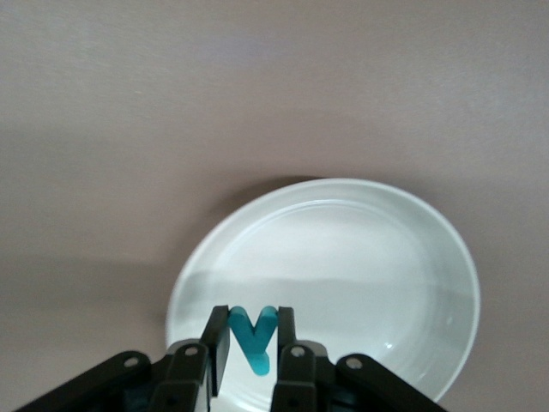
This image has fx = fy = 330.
Prompt: What distance is the beige plate at (343, 249) from the camera at?
1) 463 millimeters
2) 983 millimeters
3) 218 millimeters
4) 102 millimeters
Response: 3) 218 millimeters

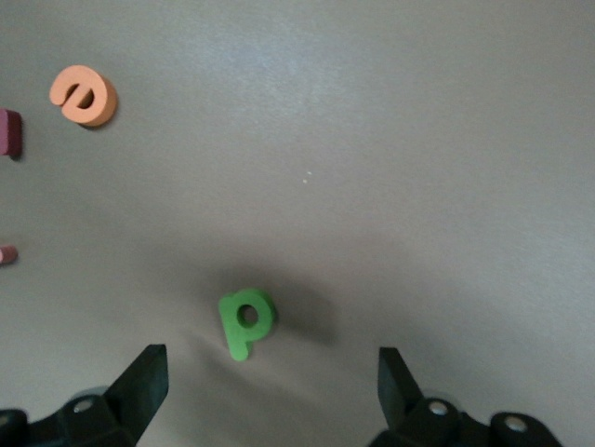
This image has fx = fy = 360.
Prompt: What distance is the green letter at (245, 321) from the camera at?
1) 177 millimeters
2) 318 millimeters
3) 98 millimeters
Response: 1) 177 millimeters

